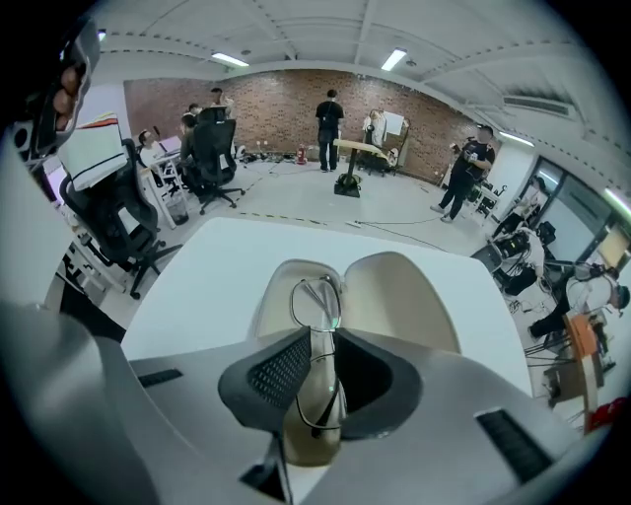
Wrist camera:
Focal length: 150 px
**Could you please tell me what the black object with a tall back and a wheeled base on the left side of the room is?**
An office chair

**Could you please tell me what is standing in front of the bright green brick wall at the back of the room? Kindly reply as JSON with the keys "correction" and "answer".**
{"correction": "The brick wall is reddish-brown, not bright green.", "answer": "A person in dark clothes is standing in front of it."}

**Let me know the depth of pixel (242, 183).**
2.2 m.

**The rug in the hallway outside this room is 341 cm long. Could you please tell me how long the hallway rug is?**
341 cm

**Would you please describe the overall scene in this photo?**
A wide fisheye view shows a gripper with dark fingers above a white table, where there is a cream-coloured object with two rounded lobes. Beyond it is a bright workspace with several people standing or sitting, along with desks, chairs and cables on the floor. A brick wall runs along the back, and there are glass panels on the right.

